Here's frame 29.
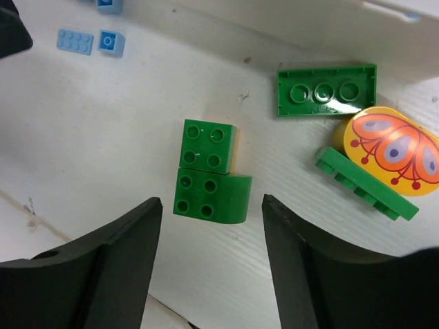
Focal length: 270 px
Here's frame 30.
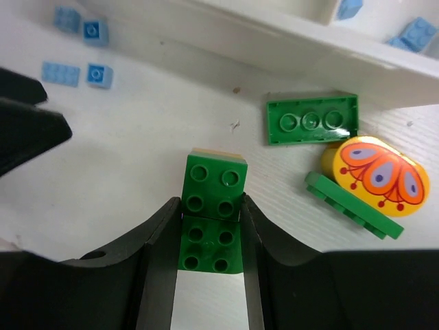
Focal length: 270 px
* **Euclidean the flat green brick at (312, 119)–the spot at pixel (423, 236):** 0.121 m.
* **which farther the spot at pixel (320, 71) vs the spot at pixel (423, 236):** The spot at pixel (423, 236).
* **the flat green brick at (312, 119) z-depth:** 0.194 m.
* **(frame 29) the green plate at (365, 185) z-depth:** 0.161 m.
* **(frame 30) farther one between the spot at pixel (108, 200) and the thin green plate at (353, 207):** The spot at pixel (108, 200).
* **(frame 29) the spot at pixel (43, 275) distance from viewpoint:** 0.053 m.
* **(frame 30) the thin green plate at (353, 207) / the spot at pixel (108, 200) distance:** 0.187 m.
